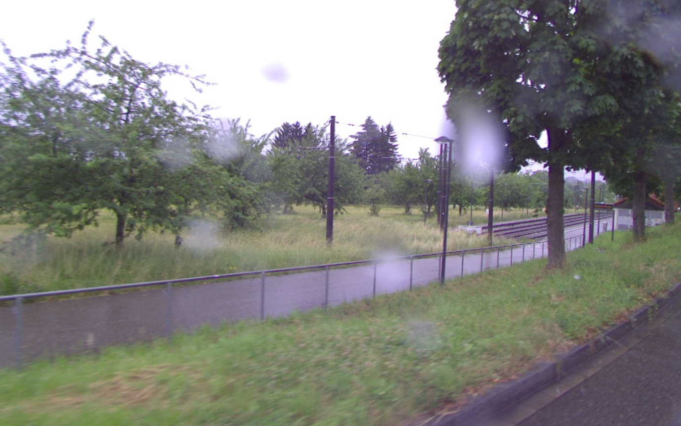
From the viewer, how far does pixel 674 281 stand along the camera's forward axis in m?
7.24

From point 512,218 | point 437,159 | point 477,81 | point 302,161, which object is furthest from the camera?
point 512,218

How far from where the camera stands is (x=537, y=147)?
29.1 feet

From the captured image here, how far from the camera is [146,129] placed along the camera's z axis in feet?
46.6

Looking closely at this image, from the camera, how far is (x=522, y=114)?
26.3 feet

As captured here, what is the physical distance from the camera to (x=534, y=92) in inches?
316

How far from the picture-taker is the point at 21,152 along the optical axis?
41.2 feet

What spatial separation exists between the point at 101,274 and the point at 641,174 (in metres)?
16.8

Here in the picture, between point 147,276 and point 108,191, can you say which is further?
point 108,191

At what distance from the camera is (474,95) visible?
9.22 metres

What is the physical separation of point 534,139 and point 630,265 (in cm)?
248

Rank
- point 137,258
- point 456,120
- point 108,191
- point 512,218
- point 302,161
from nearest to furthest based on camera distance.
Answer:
1. point 456,120
2. point 137,258
3. point 108,191
4. point 302,161
5. point 512,218

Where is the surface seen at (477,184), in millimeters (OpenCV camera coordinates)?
(17972, -3695, 64667)

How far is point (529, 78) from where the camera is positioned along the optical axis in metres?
7.91

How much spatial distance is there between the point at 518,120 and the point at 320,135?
1278 inches

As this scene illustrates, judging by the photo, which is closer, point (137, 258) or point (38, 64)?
point (137, 258)

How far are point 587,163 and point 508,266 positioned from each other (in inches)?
505

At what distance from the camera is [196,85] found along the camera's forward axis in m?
14.3

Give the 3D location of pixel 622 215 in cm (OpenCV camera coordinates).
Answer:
(3059, 17, 5431)

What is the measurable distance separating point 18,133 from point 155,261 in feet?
14.3

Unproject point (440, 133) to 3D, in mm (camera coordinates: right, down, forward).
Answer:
(3097, -2365, 15165)

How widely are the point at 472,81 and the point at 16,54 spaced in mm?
11081

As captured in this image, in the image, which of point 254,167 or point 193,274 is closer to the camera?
point 193,274
